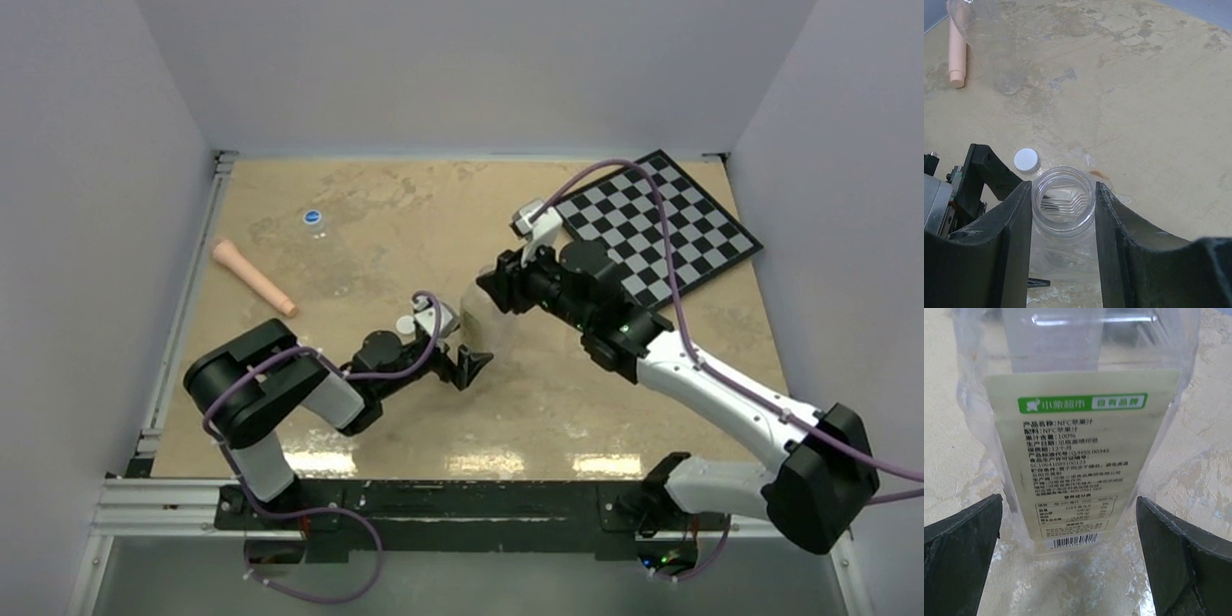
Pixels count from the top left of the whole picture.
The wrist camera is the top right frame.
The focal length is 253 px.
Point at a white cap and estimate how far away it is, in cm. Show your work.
Location: (1026, 159)
Edges: (1013, 161), (1039, 161)
Size in the image = 1039 - 1013 = 26 px
Physical size: about 4.2 cm
Distance = focal length * physical size / size in the image = 253 * 4.2 / 26 = 40.9 cm
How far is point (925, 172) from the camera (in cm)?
16.5
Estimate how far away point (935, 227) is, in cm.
16.0
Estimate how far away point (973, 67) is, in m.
0.51
